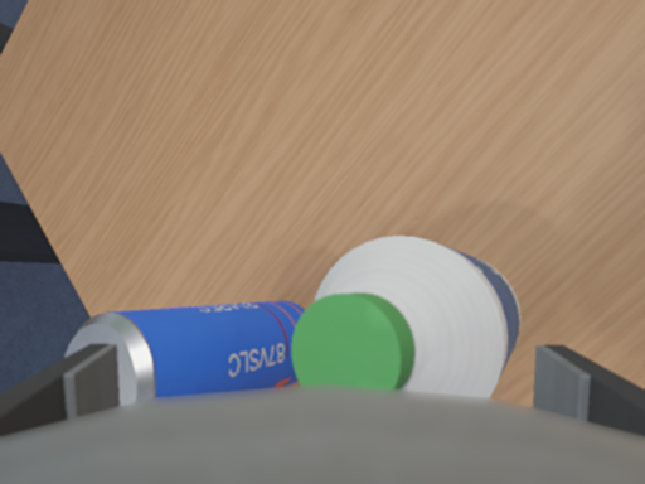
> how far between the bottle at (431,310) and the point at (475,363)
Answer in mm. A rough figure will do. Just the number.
21
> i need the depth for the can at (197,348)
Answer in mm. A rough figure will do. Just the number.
174
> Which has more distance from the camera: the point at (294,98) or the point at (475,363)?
point at (294,98)
